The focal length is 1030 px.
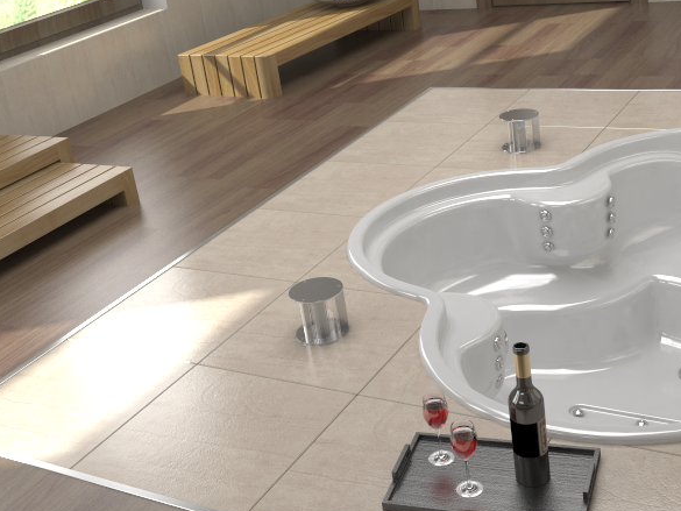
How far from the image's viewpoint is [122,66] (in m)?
5.53

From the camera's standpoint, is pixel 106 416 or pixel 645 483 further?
pixel 106 416

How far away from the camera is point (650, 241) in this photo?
3.90 metres

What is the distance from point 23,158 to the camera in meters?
4.07

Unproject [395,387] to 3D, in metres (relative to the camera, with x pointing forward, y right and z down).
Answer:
(2.54, 0.13, 0.32)

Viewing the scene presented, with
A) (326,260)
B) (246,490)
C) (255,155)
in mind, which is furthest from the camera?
(255,155)

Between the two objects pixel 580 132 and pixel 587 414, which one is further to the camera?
pixel 580 132

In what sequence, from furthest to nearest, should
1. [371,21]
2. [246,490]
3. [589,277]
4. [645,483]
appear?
[371,21] > [589,277] > [246,490] > [645,483]

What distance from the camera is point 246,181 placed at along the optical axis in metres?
4.10

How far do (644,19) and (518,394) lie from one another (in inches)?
161

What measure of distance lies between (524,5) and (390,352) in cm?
420

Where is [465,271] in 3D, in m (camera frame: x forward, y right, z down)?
(3.78, 0.45, 0.06)

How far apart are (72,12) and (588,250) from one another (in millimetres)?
3151

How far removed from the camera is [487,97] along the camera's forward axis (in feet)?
15.3

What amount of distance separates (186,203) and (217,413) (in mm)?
1561

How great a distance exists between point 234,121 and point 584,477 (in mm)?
3168

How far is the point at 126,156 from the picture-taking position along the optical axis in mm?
4649

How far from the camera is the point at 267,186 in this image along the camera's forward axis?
4001mm

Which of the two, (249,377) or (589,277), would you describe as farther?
(589,277)

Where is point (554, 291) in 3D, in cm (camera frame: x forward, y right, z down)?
(370, 76, 13)

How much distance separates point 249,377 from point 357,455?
19.1 inches

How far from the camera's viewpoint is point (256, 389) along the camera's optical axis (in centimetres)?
263

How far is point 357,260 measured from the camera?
126 inches
